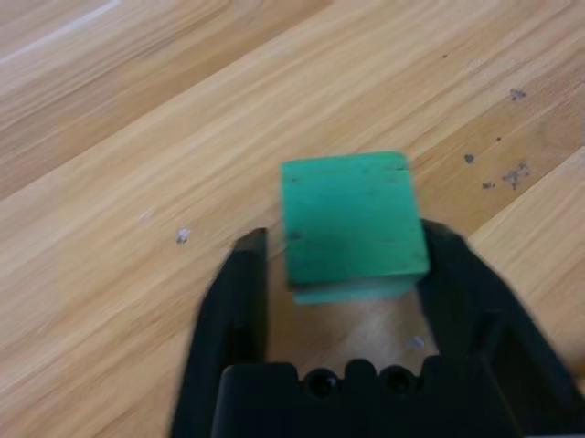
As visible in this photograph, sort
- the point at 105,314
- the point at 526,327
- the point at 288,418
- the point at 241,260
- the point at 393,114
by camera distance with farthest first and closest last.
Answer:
the point at 393,114 → the point at 105,314 → the point at 241,260 → the point at 526,327 → the point at 288,418

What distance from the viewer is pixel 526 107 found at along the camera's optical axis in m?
0.162

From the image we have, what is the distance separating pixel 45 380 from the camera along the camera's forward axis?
0.132 m

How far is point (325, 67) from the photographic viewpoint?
0.588 ft

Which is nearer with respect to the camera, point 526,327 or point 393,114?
point 526,327

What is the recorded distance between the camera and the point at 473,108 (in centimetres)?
16.4

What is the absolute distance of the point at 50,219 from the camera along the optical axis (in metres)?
0.156

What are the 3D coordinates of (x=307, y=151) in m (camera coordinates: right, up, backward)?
(0.006, 0.031, -0.161)

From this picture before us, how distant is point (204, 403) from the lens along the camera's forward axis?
0.064 m

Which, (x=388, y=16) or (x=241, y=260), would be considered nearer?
(x=241, y=260)

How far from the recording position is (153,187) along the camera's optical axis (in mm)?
159

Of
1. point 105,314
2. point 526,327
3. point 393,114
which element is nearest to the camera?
point 526,327

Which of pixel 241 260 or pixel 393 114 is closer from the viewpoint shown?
pixel 241 260

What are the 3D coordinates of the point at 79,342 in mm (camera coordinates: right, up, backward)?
(-81, -46, -136)

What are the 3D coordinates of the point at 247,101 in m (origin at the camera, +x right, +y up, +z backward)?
(-0.022, 0.058, -0.174)

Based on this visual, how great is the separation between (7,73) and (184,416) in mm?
219

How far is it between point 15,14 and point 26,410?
217 mm

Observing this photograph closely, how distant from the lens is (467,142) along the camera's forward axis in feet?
0.515

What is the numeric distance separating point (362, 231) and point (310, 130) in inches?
2.97

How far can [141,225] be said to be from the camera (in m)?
0.152

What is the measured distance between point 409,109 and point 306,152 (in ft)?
0.172

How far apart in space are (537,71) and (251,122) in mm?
137

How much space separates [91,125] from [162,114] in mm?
35
